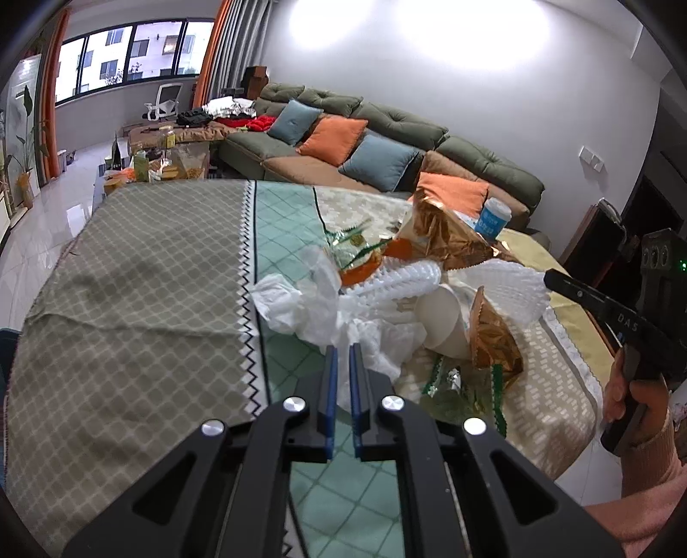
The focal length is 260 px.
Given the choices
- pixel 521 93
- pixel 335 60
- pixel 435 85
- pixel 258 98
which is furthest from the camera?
pixel 258 98

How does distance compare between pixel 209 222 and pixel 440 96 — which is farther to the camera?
pixel 440 96

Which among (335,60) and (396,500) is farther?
(335,60)

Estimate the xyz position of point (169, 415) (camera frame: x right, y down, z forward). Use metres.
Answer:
(-0.097, 0.071, 0.109)

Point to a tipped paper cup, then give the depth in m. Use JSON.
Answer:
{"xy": [442, 318], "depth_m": 0.182}

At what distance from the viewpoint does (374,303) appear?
6.42 inches

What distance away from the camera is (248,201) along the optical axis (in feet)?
0.941

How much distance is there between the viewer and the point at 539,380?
0.214 meters

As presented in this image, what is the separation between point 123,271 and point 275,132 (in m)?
2.139

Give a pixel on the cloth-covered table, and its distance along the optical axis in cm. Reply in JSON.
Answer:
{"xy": [129, 266], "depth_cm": 16.6}

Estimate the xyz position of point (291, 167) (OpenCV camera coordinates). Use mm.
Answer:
(-313, -703, 1433)

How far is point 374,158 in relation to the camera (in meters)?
1.446

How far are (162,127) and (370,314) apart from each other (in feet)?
5.983

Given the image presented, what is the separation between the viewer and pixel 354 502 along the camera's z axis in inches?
4.24

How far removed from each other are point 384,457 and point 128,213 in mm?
326

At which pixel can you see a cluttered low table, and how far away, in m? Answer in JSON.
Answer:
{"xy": [163, 159], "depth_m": 0.888}

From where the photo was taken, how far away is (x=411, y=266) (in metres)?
0.184

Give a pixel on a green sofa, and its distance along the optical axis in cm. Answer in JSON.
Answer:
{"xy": [402, 124], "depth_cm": 146.3}

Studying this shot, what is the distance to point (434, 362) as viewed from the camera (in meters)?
0.191

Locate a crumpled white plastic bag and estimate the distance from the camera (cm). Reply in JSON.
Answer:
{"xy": [309, 305], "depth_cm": 15.4}

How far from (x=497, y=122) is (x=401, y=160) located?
2.382 ft

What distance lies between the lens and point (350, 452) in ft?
0.427
